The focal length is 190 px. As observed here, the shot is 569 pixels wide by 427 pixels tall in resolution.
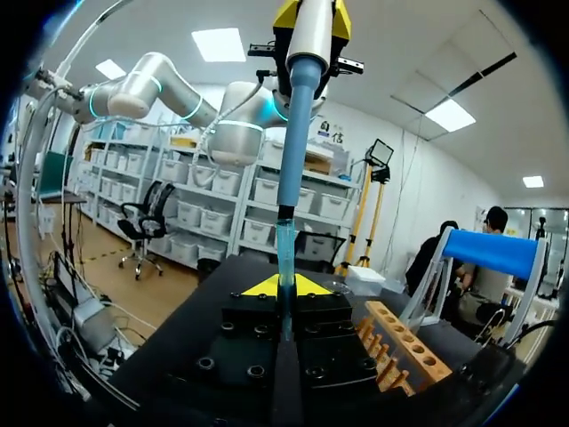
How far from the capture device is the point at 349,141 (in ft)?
7.914

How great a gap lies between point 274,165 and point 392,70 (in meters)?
1.710

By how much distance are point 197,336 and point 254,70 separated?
2711mm

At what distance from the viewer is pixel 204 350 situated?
19.5 centimetres

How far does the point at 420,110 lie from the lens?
5.895ft

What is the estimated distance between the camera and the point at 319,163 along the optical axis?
2.144m

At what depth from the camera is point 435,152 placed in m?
2.440

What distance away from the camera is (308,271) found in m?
0.713

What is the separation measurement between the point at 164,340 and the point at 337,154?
2562mm

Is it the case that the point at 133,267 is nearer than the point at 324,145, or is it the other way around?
the point at 133,267

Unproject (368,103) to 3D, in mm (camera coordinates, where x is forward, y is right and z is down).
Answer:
(2147, 1116, -1462)

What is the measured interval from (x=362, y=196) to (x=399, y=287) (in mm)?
1368

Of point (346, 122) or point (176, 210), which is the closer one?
point (176, 210)

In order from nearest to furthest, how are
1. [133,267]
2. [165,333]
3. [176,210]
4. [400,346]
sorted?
[400,346] < [165,333] < [133,267] < [176,210]

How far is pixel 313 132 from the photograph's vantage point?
2405 millimetres

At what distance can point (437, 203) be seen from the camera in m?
2.449

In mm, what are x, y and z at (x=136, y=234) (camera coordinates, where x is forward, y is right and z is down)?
(1270, -1369, 232)

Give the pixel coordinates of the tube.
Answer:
(285, 253)
